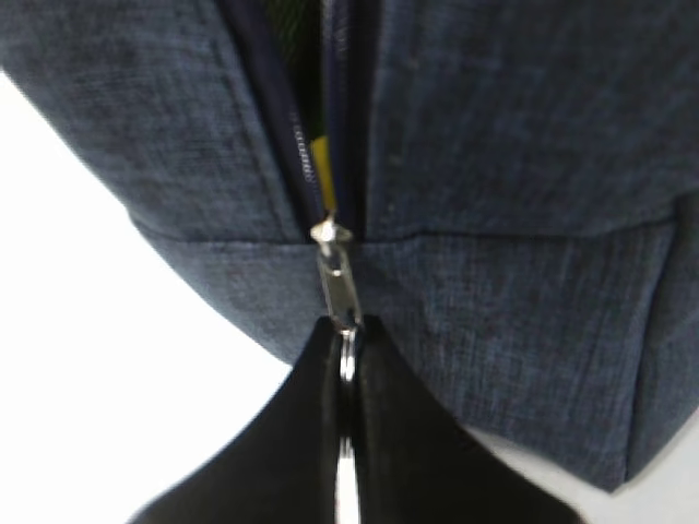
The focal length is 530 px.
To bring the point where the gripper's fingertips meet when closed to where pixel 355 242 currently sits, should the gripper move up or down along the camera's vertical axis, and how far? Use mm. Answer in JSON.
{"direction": "up", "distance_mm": 25}

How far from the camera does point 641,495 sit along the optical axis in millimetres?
138

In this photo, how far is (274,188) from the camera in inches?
3.42

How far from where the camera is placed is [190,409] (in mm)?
182

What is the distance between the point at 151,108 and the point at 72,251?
18.8 centimetres

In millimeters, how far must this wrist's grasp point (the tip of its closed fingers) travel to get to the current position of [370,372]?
28

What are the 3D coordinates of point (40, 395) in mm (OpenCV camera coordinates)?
(-116, 57, 201)

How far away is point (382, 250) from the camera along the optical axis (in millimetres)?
97

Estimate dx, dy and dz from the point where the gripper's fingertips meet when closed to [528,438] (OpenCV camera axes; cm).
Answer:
(4.6, 2.4, 1.6)

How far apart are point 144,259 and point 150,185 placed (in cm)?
14.8

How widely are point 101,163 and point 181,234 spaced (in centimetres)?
2.0

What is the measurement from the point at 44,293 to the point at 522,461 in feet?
0.650

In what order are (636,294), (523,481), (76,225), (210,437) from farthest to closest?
(76,225) > (210,437) > (636,294) > (523,481)

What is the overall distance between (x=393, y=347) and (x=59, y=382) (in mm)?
157

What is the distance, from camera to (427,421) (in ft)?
0.259

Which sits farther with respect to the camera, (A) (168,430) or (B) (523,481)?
(A) (168,430)

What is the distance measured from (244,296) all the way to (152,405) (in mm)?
95

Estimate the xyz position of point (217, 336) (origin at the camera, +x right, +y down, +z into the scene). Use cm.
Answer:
(-4.9, 3.4, 19.5)

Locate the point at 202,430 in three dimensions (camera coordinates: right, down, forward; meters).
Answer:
(-0.049, 0.062, 0.177)

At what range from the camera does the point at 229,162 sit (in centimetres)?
8.3

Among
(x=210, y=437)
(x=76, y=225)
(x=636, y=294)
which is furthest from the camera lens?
(x=76, y=225)

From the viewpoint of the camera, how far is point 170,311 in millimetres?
207

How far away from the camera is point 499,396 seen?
0.424 ft

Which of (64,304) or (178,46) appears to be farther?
(64,304)

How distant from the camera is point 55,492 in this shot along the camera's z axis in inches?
7.03

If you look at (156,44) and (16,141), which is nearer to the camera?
(156,44)

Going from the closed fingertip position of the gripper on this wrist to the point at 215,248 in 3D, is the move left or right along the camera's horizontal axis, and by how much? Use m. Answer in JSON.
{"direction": "left", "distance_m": 0.025}
